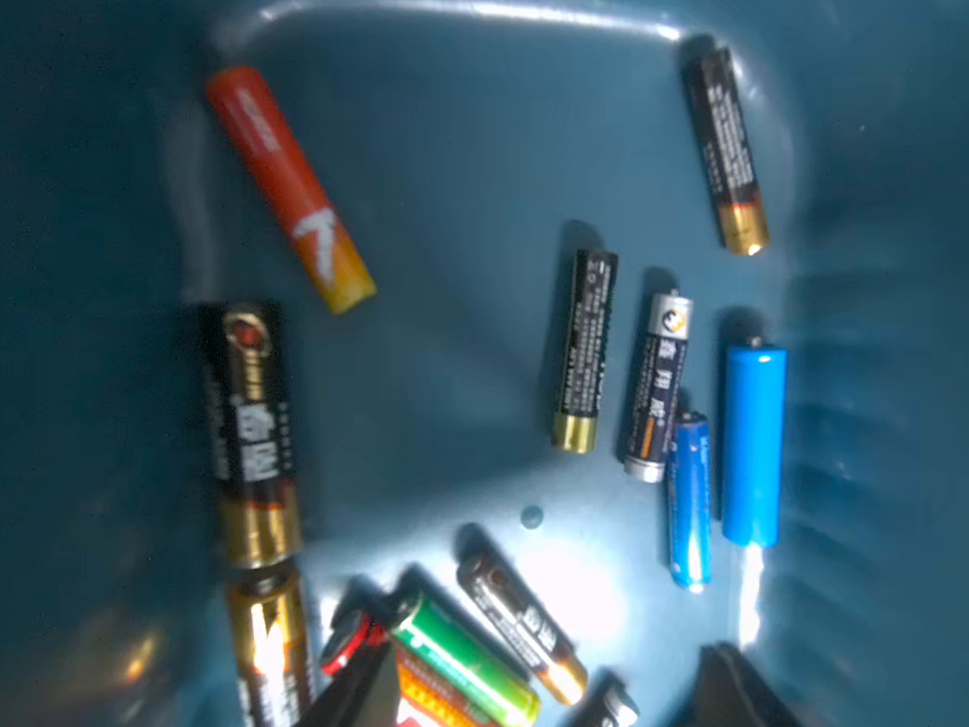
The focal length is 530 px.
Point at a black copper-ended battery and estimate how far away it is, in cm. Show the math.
Pixel: (253, 478)
Endpoints: (237, 302), (263, 566)
Size in pixels = √((263 - 237)² + (566 - 302)²) = 265 px
Real size ≈ 4.9 cm
Depth = focal length × real size / size in pixels = 530 × 4.9 / 265 = 9.8 cm
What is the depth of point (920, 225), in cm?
10.8
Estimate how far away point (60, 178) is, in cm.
7.5
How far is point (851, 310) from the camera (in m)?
0.125
